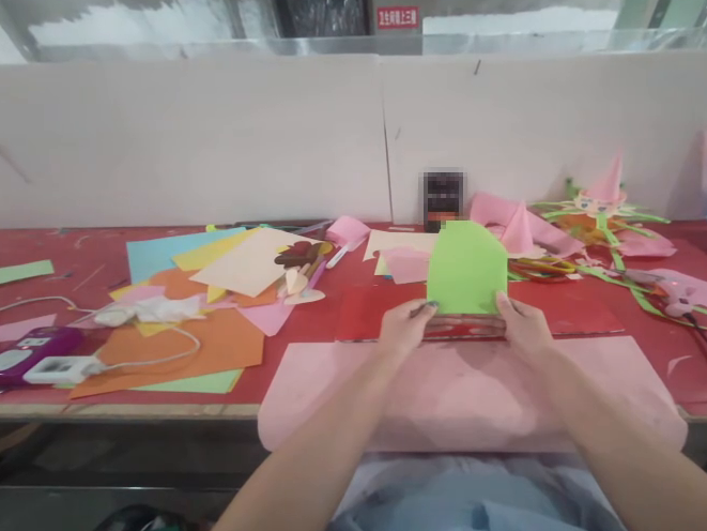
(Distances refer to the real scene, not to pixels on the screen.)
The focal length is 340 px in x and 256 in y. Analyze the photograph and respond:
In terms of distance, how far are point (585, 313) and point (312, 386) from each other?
15.79 inches

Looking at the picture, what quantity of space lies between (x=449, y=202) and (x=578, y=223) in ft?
0.882

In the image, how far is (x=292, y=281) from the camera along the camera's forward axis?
1.924 ft

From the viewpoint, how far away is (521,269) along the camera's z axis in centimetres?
56.3

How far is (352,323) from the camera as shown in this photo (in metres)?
0.491

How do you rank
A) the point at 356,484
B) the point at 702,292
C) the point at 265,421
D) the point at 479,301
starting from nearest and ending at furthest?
the point at 356,484, the point at 265,421, the point at 479,301, the point at 702,292

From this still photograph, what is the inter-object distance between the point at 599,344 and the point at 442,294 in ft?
0.720

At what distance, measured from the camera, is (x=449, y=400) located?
1.157 ft

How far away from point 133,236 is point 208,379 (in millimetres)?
622

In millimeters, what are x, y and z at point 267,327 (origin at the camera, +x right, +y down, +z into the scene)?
(-121, 119, 507)

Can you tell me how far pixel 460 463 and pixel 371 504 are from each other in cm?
10.3

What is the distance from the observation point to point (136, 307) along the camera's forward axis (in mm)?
574

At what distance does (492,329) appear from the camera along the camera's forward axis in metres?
0.409

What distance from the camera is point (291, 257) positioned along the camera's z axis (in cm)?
66.5

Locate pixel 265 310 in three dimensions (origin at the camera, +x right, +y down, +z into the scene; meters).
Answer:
(-0.132, 0.095, 0.546)

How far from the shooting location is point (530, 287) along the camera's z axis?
1.694 feet

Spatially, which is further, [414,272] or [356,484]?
[414,272]

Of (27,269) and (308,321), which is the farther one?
(27,269)

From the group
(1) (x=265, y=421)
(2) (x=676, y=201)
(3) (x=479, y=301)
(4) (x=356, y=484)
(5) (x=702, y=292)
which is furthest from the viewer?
(2) (x=676, y=201)

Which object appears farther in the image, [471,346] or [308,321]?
[308,321]

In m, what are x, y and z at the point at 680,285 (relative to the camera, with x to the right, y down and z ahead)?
(0.508, 0.040, 0.457)

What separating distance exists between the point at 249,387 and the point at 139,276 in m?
0.398

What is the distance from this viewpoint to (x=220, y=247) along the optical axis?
27.71 inches
